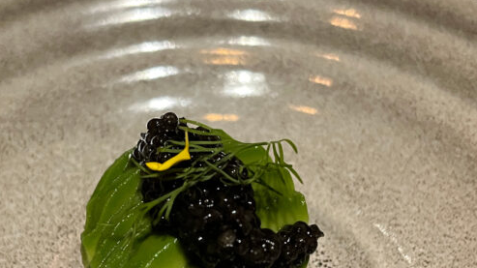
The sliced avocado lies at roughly 24.1 centimetres from the camera.
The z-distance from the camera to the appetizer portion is 23.9 centimetres.
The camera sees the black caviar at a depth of 23.3 centimetres.
